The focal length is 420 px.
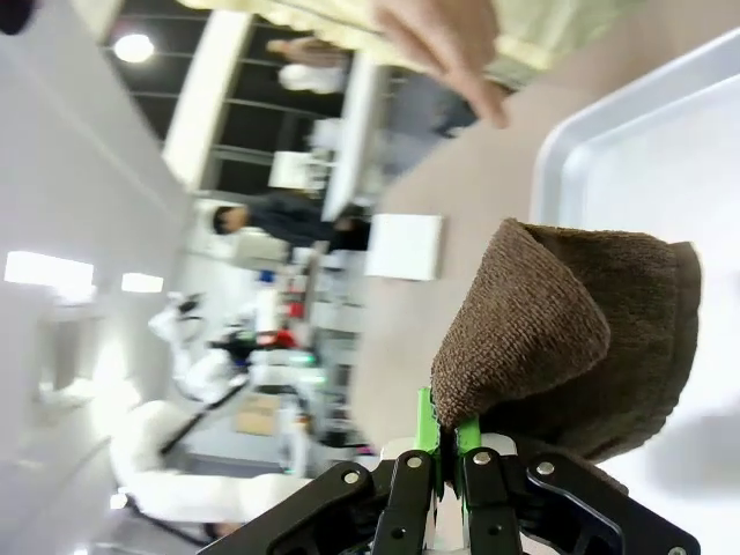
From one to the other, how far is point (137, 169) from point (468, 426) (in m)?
4.315

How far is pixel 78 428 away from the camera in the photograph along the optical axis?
2.794 m

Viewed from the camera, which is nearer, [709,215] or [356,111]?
[709,215]

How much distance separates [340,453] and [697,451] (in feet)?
7.766

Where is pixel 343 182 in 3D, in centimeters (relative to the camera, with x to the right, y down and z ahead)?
(-9.1, -50.7, 193.1)

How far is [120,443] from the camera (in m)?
0.807

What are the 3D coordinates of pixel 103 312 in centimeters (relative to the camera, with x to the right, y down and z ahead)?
(-231.5, 19.9, 327.2)

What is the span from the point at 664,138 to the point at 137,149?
4253mm

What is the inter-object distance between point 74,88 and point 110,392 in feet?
9.140

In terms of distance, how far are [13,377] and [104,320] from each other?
1.504 metres

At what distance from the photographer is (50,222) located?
7.178 ft

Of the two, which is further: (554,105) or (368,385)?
(368,385)

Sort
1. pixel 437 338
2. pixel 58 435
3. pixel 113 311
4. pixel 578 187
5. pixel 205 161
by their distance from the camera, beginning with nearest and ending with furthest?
pixel 578 187
pixel 437 338
pixel 58 435
pixel 113 311
pixel 205 161

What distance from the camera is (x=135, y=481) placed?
0.749 meters

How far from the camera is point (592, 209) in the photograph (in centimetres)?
33.3

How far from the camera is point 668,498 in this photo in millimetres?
200

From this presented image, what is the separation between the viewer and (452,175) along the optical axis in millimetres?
664

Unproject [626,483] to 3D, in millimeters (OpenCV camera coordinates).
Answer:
(189, 140, 240)

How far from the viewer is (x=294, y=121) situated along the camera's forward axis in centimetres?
595.0

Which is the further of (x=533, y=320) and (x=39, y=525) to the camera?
(x=39, y=525)

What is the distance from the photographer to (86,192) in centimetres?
264.3

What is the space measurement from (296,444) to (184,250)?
4.339 m

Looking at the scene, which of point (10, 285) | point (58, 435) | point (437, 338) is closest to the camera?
point (437, 338)
